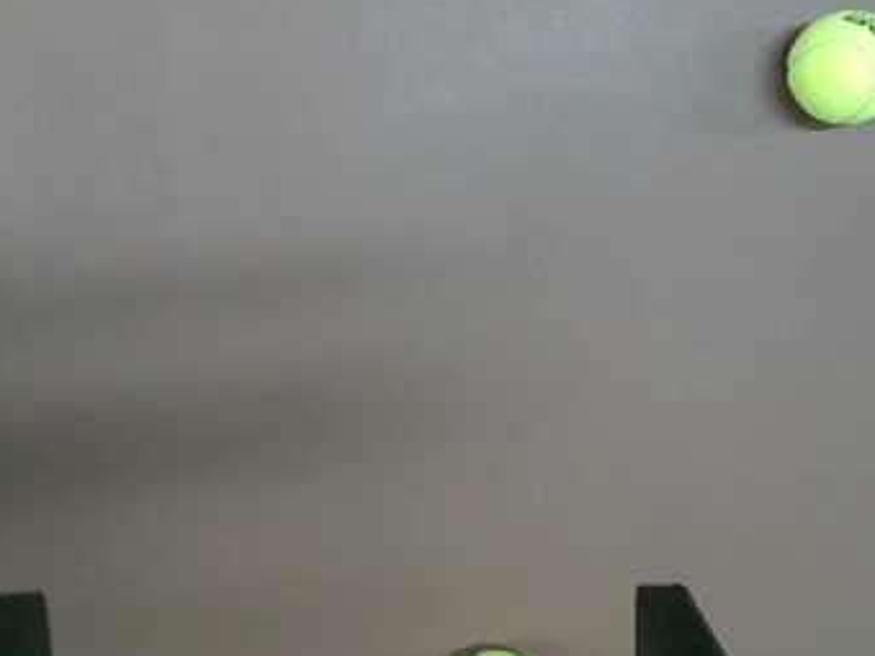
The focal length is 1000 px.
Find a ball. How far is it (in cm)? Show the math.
Location: (847, 57)
Edges: (849, 11), (849, 124)
Size in pixels = 124 - 11 = 113 px
Actual size: about 6.4 cm
Depth = focal length * actual size / size in pixels = 1000 * 6.4 / 113 = 56.6 cm
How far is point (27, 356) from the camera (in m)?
0.643
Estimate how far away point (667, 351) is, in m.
0.640
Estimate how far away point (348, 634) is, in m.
0.667
